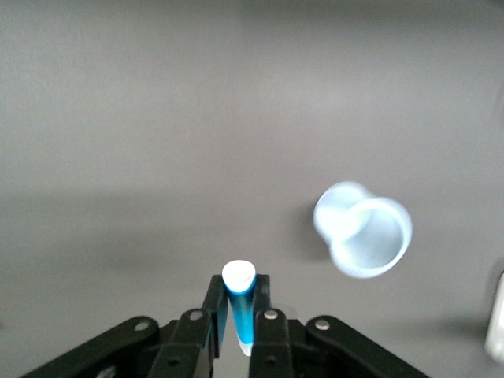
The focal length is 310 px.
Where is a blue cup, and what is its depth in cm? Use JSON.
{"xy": [362, 228], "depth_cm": 42.9}
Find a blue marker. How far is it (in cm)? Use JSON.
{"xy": [240, 303], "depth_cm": 14.7}
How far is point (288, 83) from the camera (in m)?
0.393
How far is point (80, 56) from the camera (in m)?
0.365
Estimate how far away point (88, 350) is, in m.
0.097
